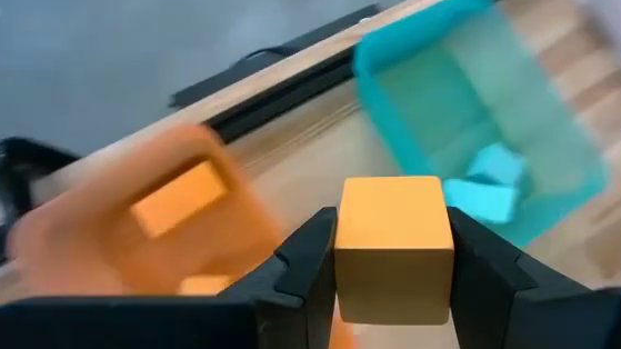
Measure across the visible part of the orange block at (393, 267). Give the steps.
Actual span: about 4.1 cm
Endpoints: (393, 177), (393, 323)
Apparent span = 323 - 177 = 146 px
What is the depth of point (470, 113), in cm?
32.9
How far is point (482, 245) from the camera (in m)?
0.08
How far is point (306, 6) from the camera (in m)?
1.26
